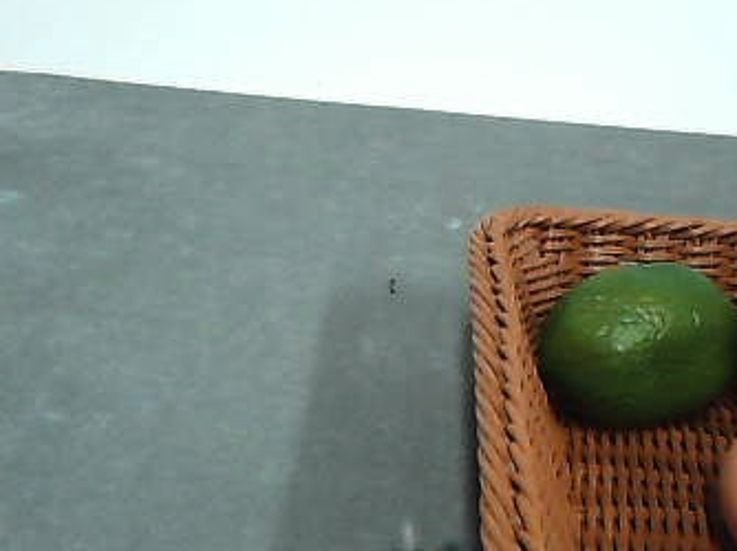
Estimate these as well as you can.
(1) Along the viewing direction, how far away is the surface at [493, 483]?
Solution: 0.244 m.
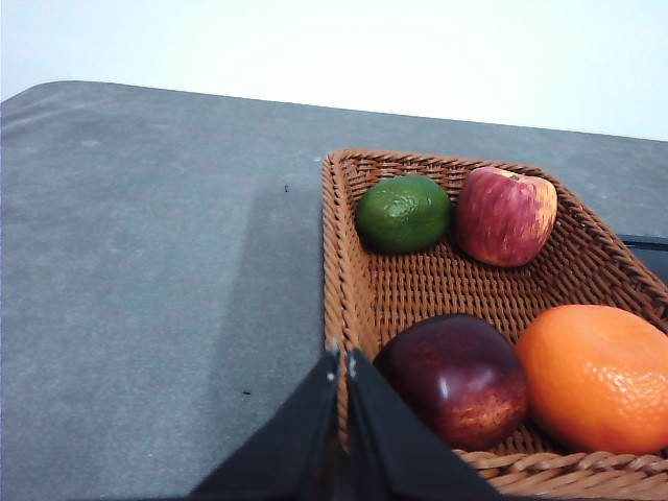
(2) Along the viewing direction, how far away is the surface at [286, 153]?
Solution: 0.540 m.
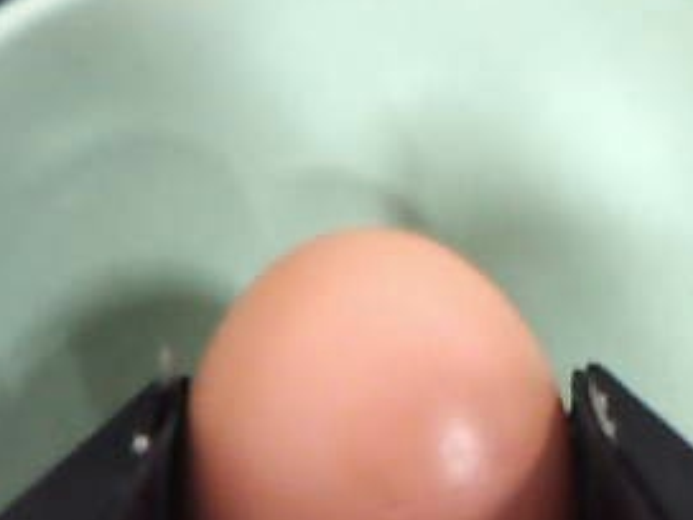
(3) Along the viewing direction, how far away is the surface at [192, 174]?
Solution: 0.147 m.
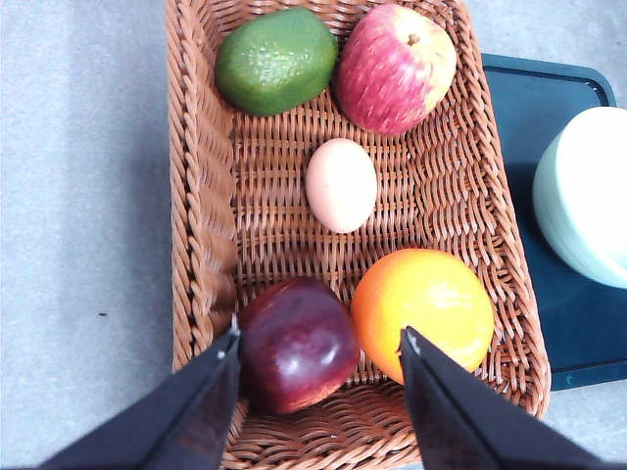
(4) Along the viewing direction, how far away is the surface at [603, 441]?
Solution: 0.323 m.
